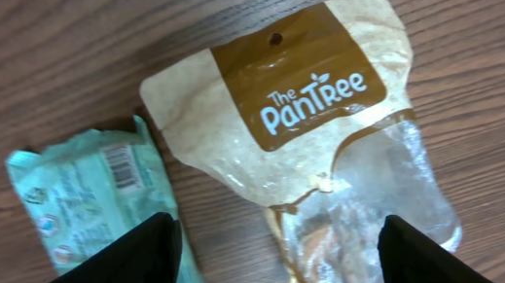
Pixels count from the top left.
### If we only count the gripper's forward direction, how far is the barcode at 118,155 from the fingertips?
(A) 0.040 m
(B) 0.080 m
B

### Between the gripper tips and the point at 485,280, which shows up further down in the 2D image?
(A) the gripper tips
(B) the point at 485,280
B

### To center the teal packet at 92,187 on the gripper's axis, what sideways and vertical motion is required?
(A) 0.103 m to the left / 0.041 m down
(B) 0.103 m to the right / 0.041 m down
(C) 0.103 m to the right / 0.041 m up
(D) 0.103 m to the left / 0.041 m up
A

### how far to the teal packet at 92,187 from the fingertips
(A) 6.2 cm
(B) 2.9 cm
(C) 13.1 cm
C

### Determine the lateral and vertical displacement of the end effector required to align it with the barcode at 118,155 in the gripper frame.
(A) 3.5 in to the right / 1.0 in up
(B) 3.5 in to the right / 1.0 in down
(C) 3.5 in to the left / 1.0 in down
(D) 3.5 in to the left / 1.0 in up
C

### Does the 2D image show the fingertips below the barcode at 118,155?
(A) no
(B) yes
B

